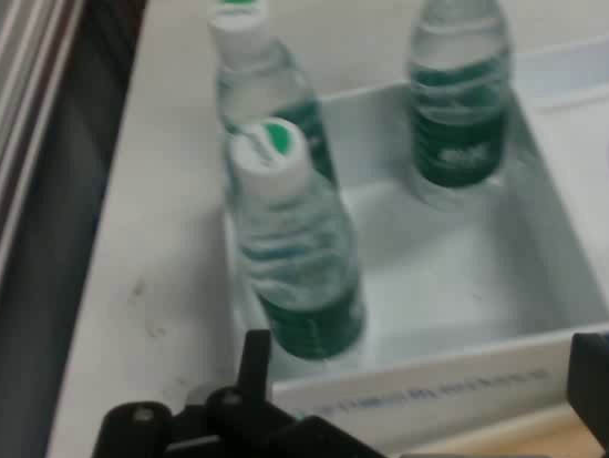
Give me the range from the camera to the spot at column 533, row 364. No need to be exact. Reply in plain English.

The camera depth at the spot at column 533, row 364 is 35 cm.

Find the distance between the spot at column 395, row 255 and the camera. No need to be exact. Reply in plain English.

In this image, the depth of the spot at column 395, row 255 is roughly 46 cm.

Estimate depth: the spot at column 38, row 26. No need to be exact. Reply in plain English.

By my estimate, the spot at column 38, row 26 is 79 cm from the camera.

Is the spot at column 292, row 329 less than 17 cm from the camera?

no

